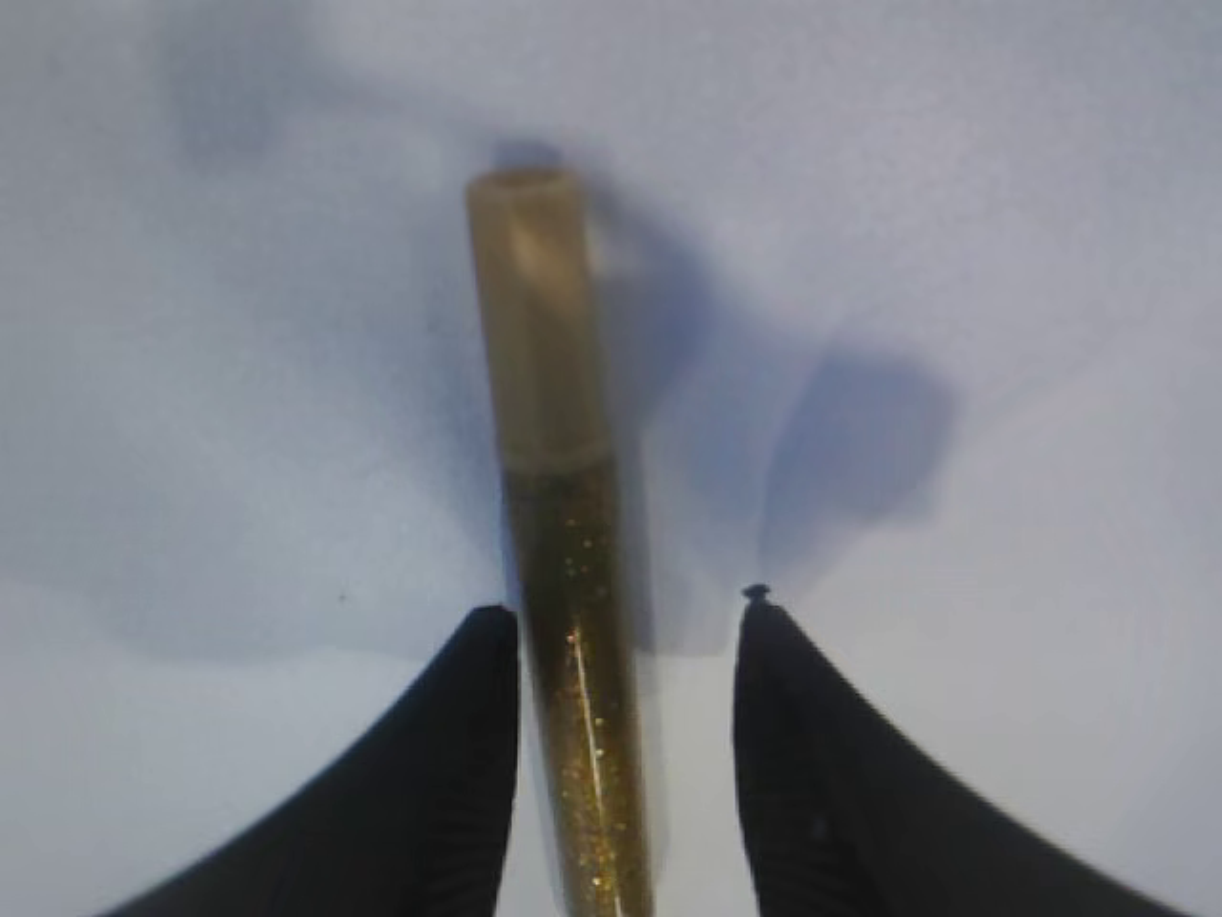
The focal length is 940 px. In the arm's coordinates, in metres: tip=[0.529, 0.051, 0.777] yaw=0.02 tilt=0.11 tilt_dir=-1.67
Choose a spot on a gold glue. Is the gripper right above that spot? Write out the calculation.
Gold glue: at (558, 575)
Spot straight below the gripper: (629, 674)
Offset right in the image ≈ -0.009 m
Offset up in the image ≈ 0.016 m
Image right, in the arm's axes = (cos(yaw), sin(yaw)) = (cos(0.02), sin(0.02)) = (1.000, 0.020)
Image up, in the arm's axes = (-sin(yaw), cos(yaw)) = (-0.020, 1.000)
Move = offset right * image right + offset up * image up = -0.009 * (1.000, 0.020) + 0.016 * (-0.020, 1.000) = (-0.009, 0.016) m
Target = tip + move = (0.529, 0.051) + (-0.009, 0.016) = (0.520, 0.067) m
Distance to move = sqrt((-0.009)^2 + 0.016^2) = 0.018 m
Lined up (within 0.02 m)? 0.018 < 0.02, so yes
